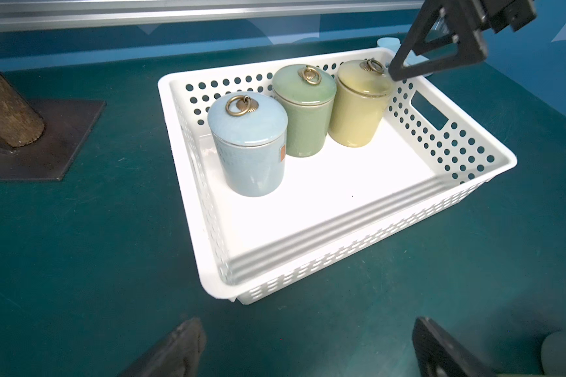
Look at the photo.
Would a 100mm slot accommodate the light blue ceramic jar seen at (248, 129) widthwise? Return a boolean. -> true
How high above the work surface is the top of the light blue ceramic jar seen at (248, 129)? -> 97mm
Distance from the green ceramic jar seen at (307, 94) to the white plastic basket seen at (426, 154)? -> 206mm
